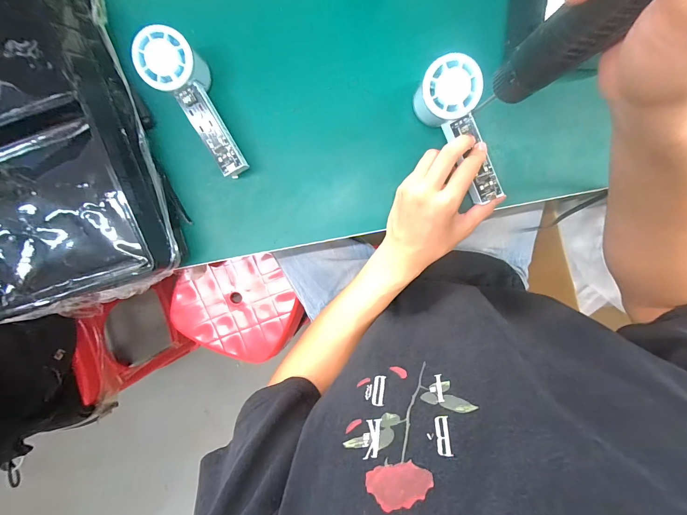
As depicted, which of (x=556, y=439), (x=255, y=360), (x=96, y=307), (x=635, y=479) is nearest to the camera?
(x=635, y=479)

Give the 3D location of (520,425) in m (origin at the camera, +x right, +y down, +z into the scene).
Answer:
(0.108, 0.102, 0.196)

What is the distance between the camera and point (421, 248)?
1.124 ft

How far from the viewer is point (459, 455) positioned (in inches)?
7.52

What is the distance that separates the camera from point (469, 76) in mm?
311

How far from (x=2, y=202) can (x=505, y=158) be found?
1.892ft

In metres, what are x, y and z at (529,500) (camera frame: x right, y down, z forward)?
(0.092, 0.121, 0.160)

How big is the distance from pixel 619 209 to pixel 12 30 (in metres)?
0.59

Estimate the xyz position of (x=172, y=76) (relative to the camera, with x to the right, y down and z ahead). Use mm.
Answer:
(-172, -182, 324)

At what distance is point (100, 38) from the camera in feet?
1.14

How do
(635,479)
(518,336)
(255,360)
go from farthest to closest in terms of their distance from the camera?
(255,360)
(518,336)
(635,479)

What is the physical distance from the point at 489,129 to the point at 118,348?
143.0 centimetres

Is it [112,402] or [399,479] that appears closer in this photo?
[399,479]

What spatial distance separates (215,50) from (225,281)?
0.47 meters

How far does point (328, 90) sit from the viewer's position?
37.8 cm

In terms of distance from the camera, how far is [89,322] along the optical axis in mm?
770

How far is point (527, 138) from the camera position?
0.37 meters

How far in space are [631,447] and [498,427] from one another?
0.07 meters

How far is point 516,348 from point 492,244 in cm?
32.3

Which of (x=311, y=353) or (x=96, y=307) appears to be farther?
(x=96, y=307)

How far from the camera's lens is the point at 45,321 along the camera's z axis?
26.32 inches

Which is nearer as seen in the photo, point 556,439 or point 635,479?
point 635,479

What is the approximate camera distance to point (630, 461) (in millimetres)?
169
